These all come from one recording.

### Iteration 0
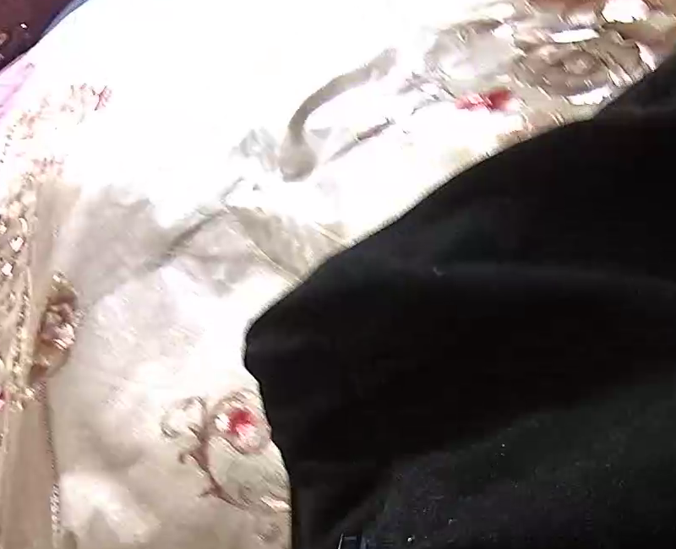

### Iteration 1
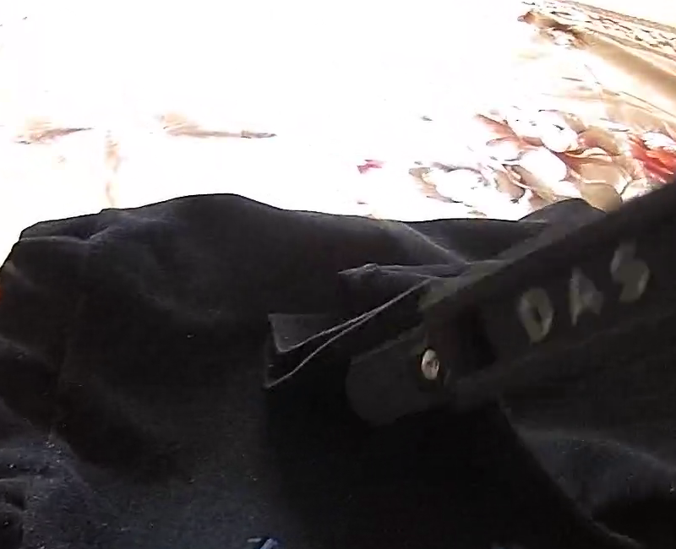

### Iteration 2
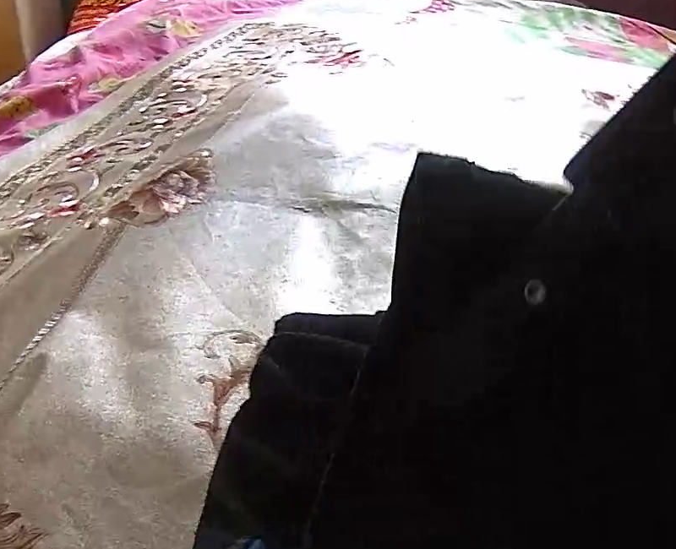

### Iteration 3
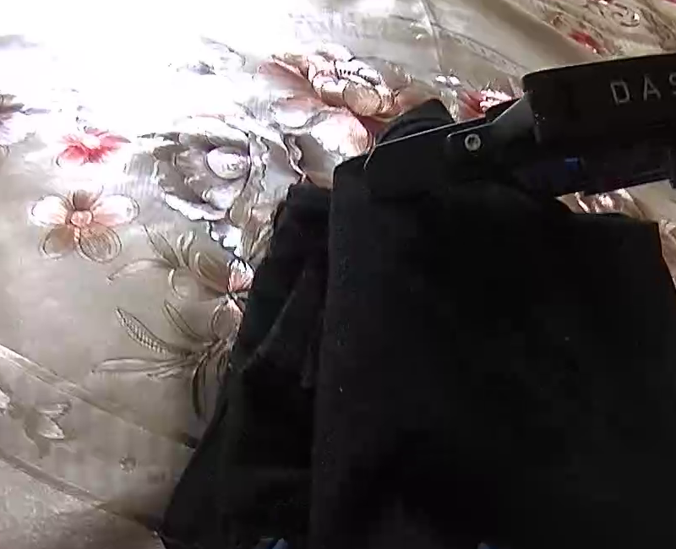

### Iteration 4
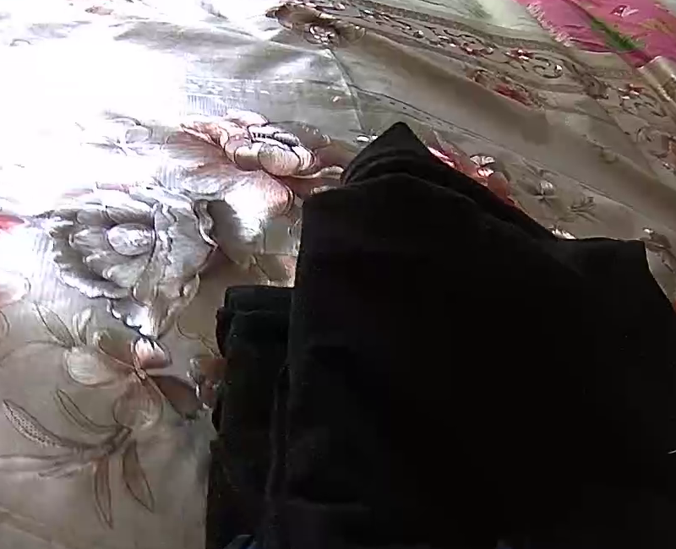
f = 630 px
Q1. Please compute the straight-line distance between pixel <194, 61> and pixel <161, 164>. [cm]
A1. 15.5 cm.

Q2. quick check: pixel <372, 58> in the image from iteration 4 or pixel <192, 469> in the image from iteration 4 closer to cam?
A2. Pixel <192, 469> in the image from iteration 4.

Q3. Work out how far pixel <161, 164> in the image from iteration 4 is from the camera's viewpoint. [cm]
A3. 31.2 cm.

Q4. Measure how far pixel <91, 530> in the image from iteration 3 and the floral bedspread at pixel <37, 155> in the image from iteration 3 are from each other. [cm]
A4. 16.5 cm.

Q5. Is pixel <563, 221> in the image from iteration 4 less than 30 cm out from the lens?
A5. No.

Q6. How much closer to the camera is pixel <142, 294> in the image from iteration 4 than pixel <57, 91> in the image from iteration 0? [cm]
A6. 50.4 cm.

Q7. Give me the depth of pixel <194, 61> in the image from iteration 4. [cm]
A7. 43.1 cm.

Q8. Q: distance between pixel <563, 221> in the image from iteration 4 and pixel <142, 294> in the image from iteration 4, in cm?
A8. 28.9 cm.

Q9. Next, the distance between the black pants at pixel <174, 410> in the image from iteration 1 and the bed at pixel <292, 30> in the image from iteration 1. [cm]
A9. 41.2 cm.

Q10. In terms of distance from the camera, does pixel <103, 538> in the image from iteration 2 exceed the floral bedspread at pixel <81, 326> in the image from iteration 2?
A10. No.

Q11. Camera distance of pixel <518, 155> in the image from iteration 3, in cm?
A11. 17.1 cm.

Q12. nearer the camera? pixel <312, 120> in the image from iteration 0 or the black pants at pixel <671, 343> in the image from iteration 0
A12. The black pants at pixel <671, 343> in the image from iteration 0.

